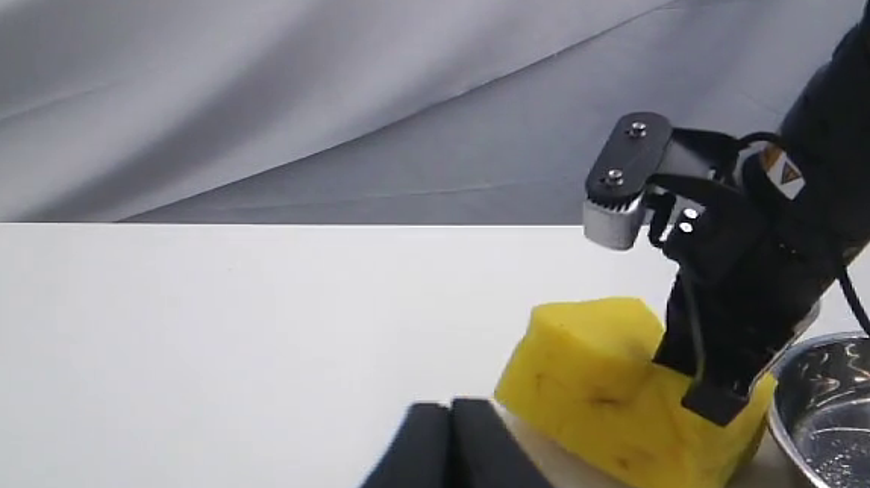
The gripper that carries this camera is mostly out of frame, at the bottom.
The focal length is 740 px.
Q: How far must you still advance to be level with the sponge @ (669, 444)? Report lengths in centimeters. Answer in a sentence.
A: To be level with the sponge @ (669, 444), the gripper must still advance 21.4 centimetres.
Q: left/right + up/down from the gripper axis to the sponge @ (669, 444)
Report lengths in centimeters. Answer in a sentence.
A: To line the gripper up with the sponge @ (669, 444) in its own frame, it should move 10.9 centimetres to the right and 12.9 centimetres down.
